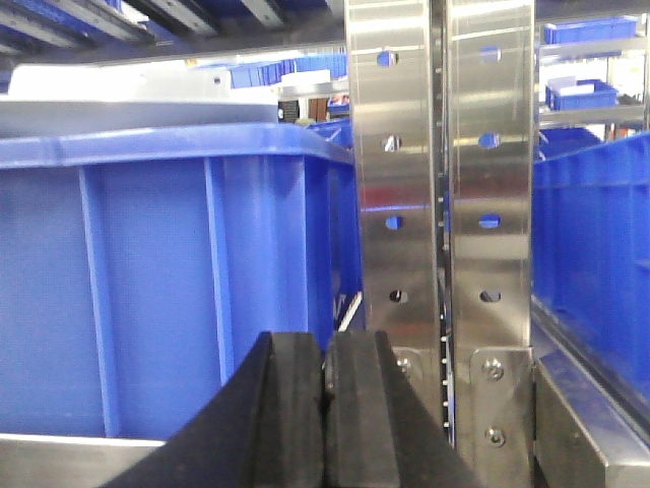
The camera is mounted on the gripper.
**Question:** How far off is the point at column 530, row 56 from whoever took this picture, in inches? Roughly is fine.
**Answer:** I'd estimate 11 inches.

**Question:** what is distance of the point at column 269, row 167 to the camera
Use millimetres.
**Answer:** The depth is 253 millimetres.

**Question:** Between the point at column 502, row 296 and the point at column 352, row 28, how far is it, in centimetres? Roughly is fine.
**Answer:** Around 19 centimetres.

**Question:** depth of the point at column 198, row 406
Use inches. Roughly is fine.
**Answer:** Close to 11 inches.

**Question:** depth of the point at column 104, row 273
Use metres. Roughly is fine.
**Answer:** About 0.27 metres from the camera.

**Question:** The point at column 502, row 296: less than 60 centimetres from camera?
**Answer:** Yes

